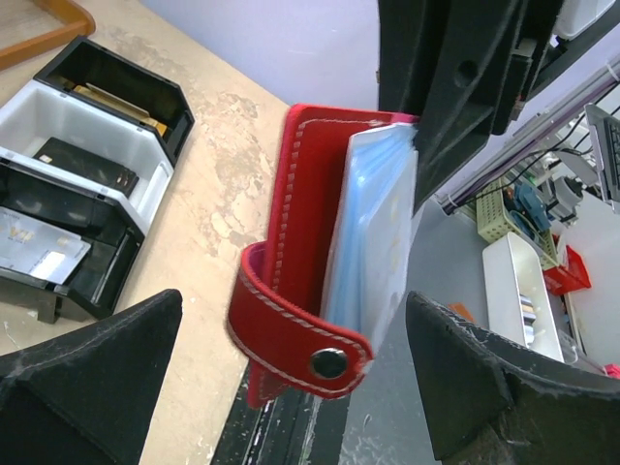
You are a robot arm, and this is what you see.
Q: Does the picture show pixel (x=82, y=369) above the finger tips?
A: No.
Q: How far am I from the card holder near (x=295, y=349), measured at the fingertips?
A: 0.054m from the fingertips.
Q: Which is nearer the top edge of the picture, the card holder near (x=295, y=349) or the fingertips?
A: The fingertips are closer to the top edge than the card holder near (x=295, y=349).
